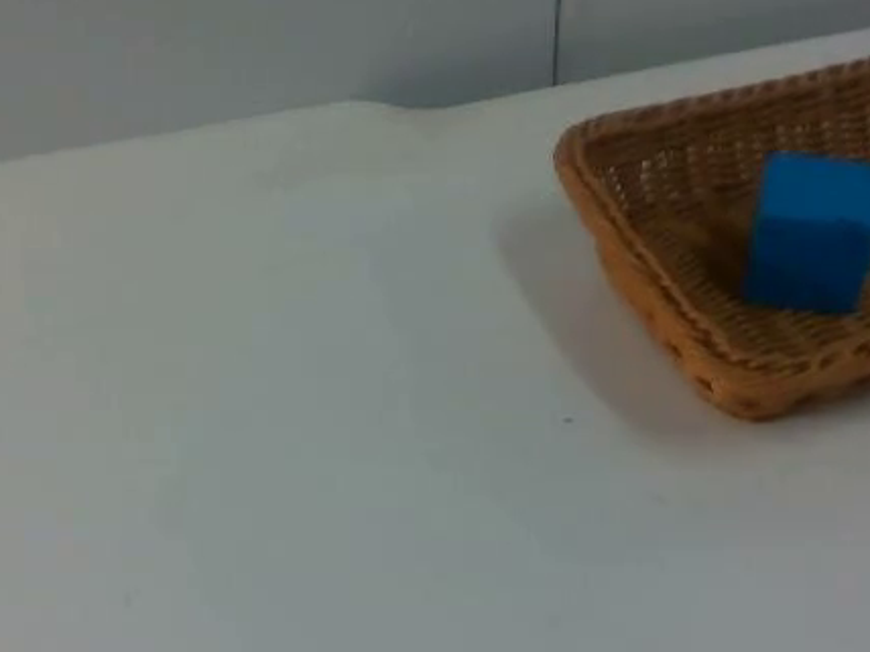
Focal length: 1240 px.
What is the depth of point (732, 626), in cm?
48.5
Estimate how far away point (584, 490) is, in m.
0.539
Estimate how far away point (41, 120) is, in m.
0.743
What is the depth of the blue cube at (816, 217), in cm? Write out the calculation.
Real size ≈ 6.8 cm
Endpoints: (804, 310), (825, 159)
Size in pixels = sqrt((825 - 804)^2 + (310 - 159)^2) = 152 px
Depth = focal length * real size / size in pixels = 1240 * 6.8 / 152 = 55.5 cm
